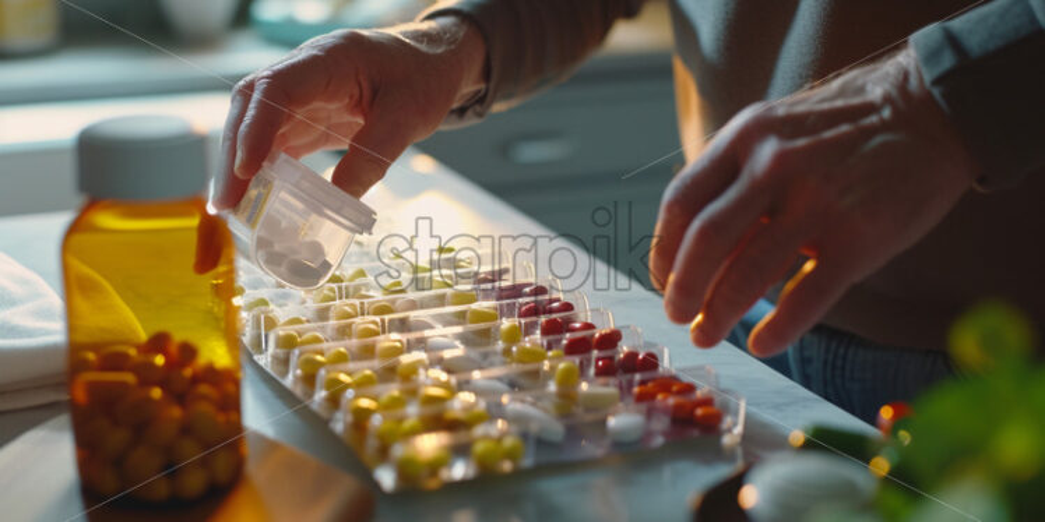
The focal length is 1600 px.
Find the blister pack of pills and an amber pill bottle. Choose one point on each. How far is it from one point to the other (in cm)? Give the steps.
Blister pack of pills: pixel (475, 367), depth ≈ 54.7 cm
Amber pill bottle: pixel (151, 317), depth ≈ 47.4 cm
Offset across the image ≈ 9.6 cm
Depth offset = 54.7 − 47.4 = 7.3 cm
Total distance = √(offset across the image² + depth offset²) = √(9.6² + 7.3²) = 12.1 cm
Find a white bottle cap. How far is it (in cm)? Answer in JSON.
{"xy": [141, 158], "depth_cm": 44.0}
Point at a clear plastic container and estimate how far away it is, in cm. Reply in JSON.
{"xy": [298, 222], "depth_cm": 55.8}
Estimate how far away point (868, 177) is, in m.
0.479
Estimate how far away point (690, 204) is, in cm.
48.8
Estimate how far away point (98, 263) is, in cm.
46.9
